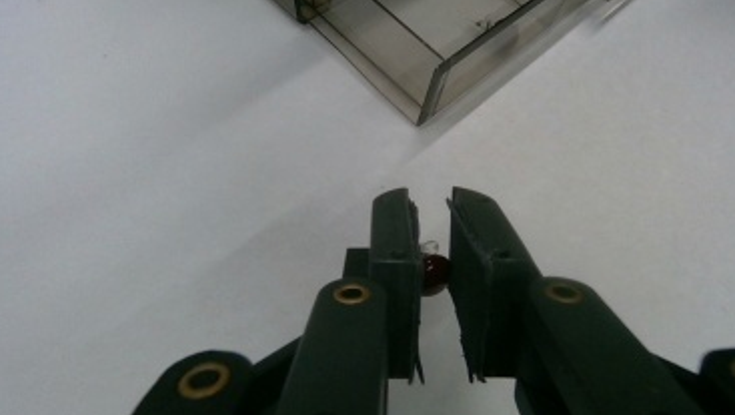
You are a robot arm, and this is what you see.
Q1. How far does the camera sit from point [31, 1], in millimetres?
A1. It's 169 millimetres away.

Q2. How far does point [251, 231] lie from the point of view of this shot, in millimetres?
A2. Close to 135 millimetres.

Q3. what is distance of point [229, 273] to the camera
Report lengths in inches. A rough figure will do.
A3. It's roughly 5 inches from the lens.

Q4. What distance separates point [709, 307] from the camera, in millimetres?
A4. 131 millimetres.

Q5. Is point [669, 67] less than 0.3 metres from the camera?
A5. yep

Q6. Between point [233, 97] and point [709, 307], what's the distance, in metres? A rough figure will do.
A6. Just about 0.17 metres.

